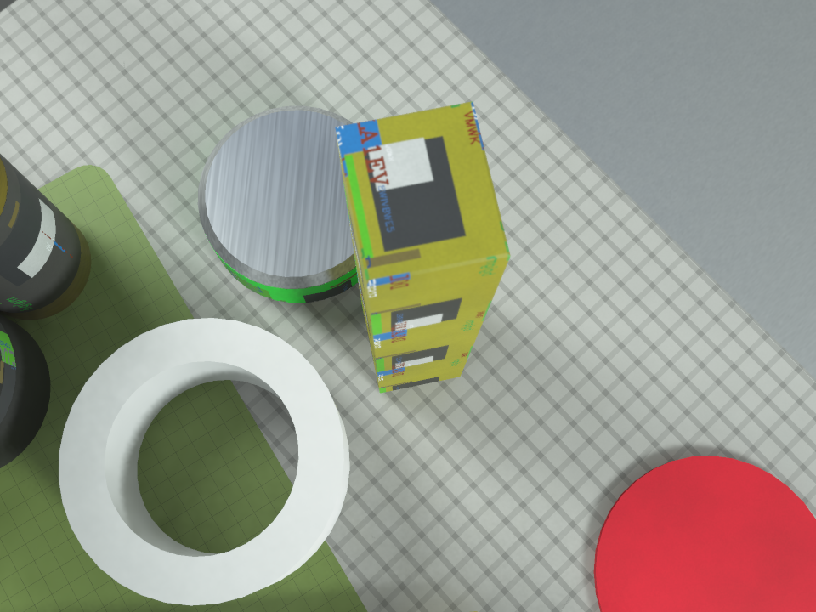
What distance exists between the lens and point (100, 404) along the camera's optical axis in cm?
37.4

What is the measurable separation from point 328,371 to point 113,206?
12.9 centimetres

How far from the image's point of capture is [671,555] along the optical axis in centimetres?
40.6

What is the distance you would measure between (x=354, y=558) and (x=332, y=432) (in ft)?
0.228

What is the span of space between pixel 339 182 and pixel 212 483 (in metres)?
0.144

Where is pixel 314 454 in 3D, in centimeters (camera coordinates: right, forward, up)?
(-3.7, 37.0, -5.8)

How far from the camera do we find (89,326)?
43.0cm

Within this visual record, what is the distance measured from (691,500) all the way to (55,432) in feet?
0.925

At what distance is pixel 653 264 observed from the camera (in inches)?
17.35

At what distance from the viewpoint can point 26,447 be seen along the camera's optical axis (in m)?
0.417

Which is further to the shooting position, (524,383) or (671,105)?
(671,105)

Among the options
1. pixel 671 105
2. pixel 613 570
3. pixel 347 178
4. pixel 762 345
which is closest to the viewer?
pixel 347 178

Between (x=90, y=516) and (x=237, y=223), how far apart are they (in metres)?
0.134

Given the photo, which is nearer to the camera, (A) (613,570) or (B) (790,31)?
(A) (613,570)

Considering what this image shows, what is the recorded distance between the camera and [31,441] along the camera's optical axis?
1.369 feet

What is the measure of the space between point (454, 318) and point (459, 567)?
0.154 metres

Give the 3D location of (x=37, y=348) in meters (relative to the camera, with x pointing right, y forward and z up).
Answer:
(-0.166, 0.423, -0.019)

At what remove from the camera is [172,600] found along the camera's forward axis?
0.357m

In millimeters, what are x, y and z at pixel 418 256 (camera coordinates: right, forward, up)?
(3, 238, 13)

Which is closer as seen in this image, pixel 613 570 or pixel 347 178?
pixel 347 178

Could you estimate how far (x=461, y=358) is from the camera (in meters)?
0.377

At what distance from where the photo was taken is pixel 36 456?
1.366ft

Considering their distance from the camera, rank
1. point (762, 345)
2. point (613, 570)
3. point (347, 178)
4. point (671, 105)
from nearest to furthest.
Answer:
1. point (347, 178)
2. point (613, 570)
3. point (762, 345)
4. point (671, 105)
